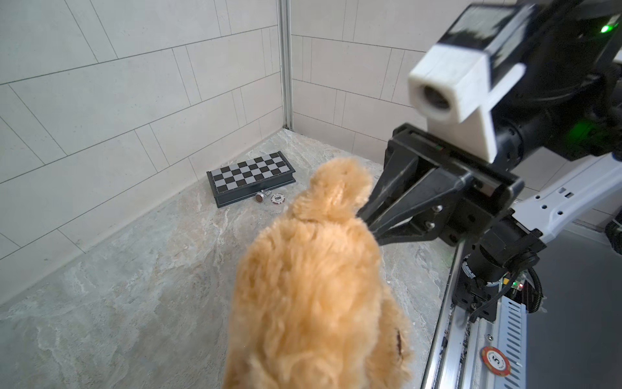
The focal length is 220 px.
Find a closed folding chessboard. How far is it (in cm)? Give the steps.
Pixel: (250, 173)
Endpoints: (212, 190), (290, 163)
Span in pixels = √((290 - 212)² + (190 - 163)²) = 83 px
Real span ≈ 24.7 cm
Depth = focal length × real span / span in pixels = 220 × 24.7 / 83 = 65.5 cm
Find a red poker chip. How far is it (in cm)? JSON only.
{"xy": [496, 360], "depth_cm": 36.4}
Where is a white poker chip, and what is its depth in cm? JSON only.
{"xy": [278, 198], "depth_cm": 64.4}
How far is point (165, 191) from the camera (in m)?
0.659
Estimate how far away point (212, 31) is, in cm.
58.9
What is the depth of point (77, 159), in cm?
47.1
